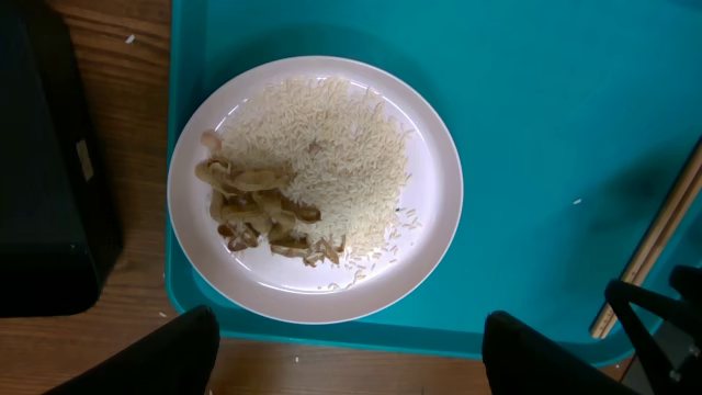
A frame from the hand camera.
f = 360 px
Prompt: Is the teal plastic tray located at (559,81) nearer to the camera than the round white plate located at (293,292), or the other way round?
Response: the teal plastic tray

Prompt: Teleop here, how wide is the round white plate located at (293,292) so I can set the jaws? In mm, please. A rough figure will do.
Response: 184 mm

